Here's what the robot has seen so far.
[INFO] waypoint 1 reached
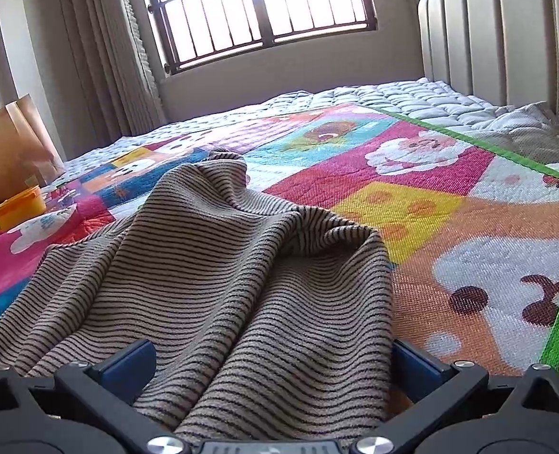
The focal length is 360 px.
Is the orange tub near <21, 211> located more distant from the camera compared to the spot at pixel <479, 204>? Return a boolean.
true
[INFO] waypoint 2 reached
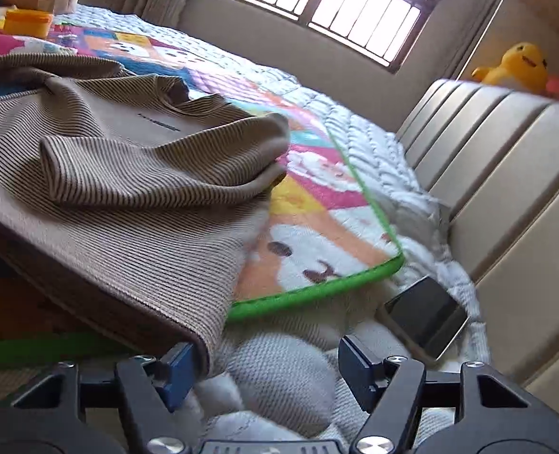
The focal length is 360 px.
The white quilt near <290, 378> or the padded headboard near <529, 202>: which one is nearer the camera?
That would be the white quilt.
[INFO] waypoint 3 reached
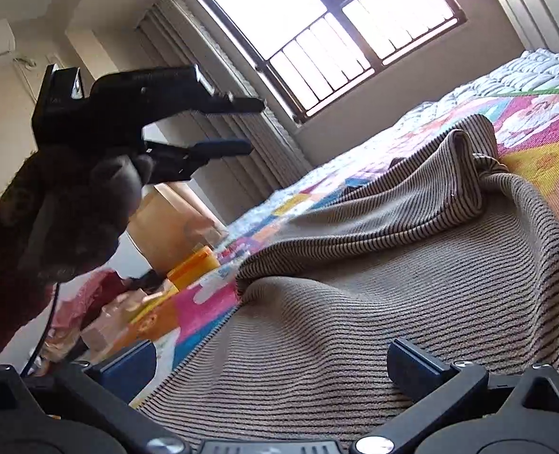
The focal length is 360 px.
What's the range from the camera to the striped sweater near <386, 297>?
That's 20.5 centimeters.
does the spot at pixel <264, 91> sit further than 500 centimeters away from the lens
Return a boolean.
false
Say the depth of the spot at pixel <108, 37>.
The spot at pixel <108, 37> sits about 223.6 centimeters away.
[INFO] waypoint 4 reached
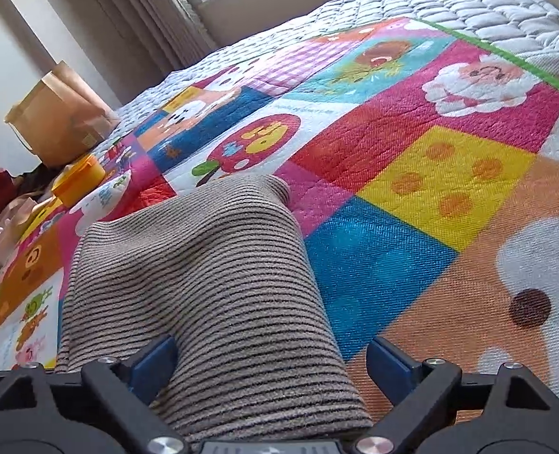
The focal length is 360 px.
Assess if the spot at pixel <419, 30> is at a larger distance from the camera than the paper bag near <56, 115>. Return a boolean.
false
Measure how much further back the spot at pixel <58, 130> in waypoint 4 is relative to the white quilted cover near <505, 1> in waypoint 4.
57.3 centimeters behind.
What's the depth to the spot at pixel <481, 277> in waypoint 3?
16.1 centimeters or so.
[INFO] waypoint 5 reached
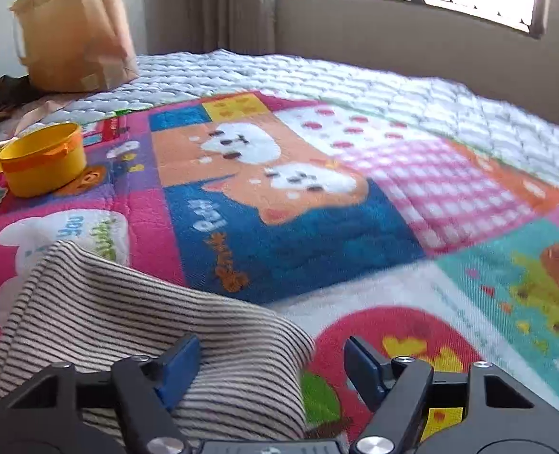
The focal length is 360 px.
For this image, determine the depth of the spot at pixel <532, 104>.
Roughly 135.5 centimeters from the viewpoint.
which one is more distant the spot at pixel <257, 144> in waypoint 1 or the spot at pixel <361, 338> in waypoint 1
the spot at pixel <257, 144> in waypoint 1
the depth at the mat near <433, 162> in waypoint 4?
Around 23.5 centimeters.
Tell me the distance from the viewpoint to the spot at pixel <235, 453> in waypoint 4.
The spot at pixel <235, 453> in waypoint 4 sits about 5.2 centimeters away.
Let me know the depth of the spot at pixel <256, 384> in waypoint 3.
About 20.1 centimeters.
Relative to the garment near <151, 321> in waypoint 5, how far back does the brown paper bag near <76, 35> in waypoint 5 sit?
The brown paper bag near <76, 35> in waypoint 5 is 54.2 centimeters farther back.
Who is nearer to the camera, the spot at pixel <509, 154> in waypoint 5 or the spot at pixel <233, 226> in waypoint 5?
The spot at pixel <233, 226> in waypoint 5, by the look of it.
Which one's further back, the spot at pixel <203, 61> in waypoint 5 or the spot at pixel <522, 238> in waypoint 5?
That would be the spot at pixel <203, 61> in waypoint 5.
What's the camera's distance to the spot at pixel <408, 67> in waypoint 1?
Estimated at 182.5 centimeters.
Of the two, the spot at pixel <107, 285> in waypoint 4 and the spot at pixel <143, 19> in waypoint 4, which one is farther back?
The spot at pixel <143, 19> in waypoint 4 is the more distant one.
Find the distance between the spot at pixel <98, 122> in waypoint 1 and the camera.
Looks like 217.7 centimeters.
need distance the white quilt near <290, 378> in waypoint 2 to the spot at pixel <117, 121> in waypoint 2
Just about 31.4 centimeters.
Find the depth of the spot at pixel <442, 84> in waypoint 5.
Somewhere near 85.3 centimeters.
